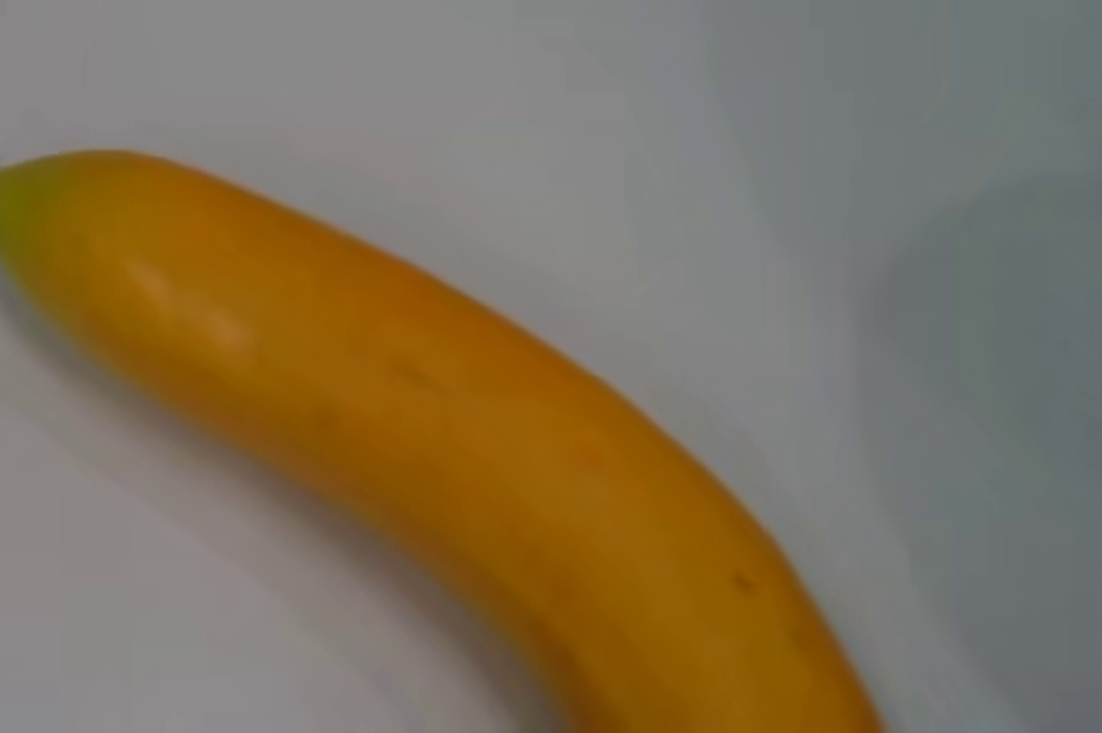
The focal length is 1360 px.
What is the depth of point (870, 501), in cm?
23.5
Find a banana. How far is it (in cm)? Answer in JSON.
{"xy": [293, 340], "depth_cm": 20.3}
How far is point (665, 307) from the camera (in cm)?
25.6
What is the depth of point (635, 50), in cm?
29.7
